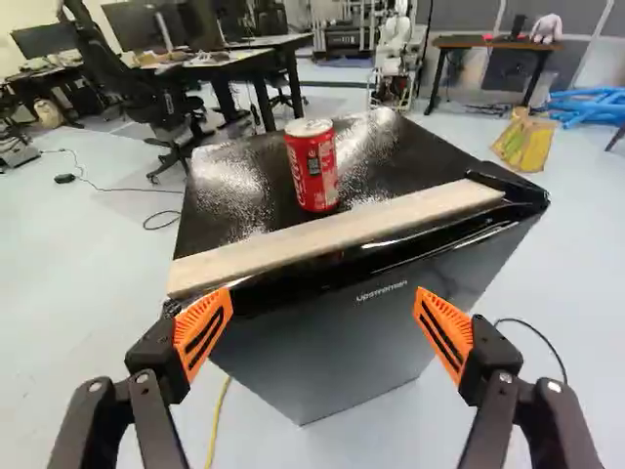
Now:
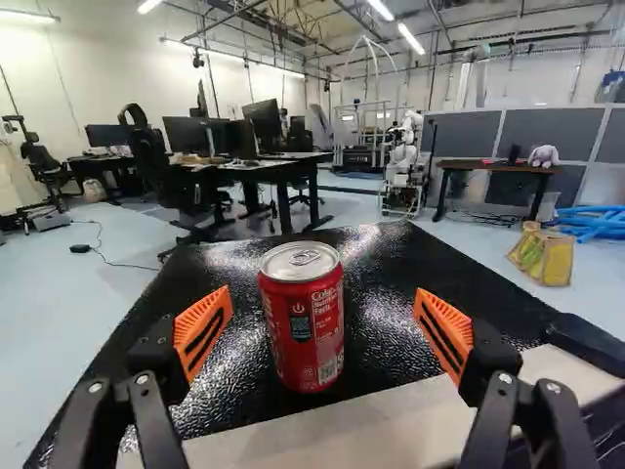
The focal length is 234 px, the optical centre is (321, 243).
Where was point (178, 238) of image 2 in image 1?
[160, 157]
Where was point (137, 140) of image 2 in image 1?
[84, 41]
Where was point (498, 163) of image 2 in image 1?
[499, 38]
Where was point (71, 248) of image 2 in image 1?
[56, 179]
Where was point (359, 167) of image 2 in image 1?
[345, 52]
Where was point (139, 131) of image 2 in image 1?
[83, 29]
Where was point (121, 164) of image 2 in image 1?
[67, 77]
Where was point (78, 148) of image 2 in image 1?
[12, 63]
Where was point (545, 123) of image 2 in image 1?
out of view
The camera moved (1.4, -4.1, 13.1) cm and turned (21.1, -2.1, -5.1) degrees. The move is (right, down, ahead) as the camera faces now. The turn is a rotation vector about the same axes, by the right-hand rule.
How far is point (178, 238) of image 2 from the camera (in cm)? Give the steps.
Same point in image 1: (160, 157)
Lens distortion: small
Without the rotation = (160, 157) rotated by (-21.1, 2.1, 5.1) degrees = (187, 235)
Disparity in x = 187 - 178 = 9 px, too small to triangulate
Depth: about 232.7 cm
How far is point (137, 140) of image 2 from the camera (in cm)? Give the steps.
Same point in image 1: (84, 41)
Lens distortion: too large to triangulate
Depth: about 149.5 cm
